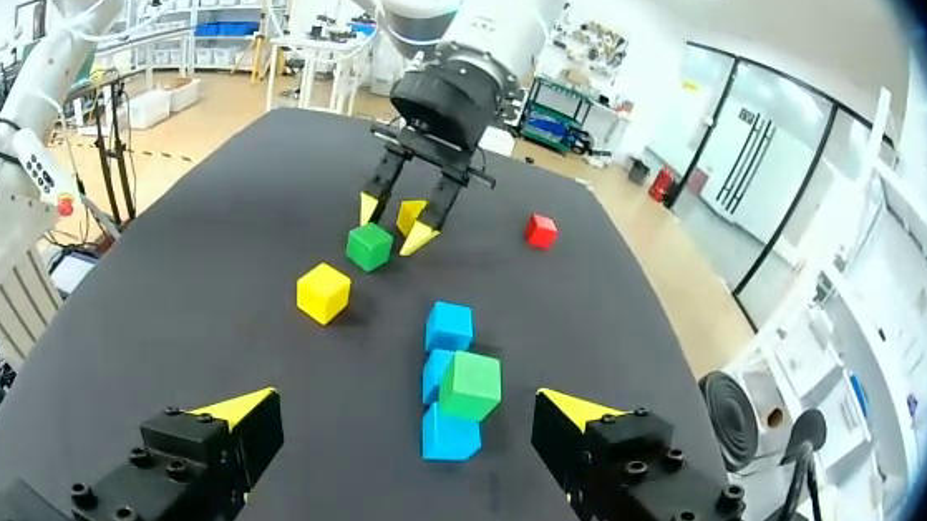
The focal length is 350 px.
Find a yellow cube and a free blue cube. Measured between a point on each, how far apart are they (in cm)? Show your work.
Yellow cube: pixel (322, 291), depth ≈ 25.4 cm
Free blue cube: pixel (448, 332), depth ≈ 25.7 cm
Difference across the image ≈ 9.8 cm
Depth difference = 25.7 - 25.4 = 0.3 cm
Straight-line distance = sqrt(difference across the image^2 + depth difference^2) = sqrt(9.8^2 + 0.3^2) = 9.8 cm
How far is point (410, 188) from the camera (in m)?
0.47
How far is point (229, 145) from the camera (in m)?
0.45
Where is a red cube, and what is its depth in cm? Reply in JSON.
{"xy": [539, 233], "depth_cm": 42.8}
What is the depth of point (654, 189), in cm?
365.6
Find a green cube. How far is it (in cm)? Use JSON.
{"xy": [470, 392], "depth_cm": 18.6}
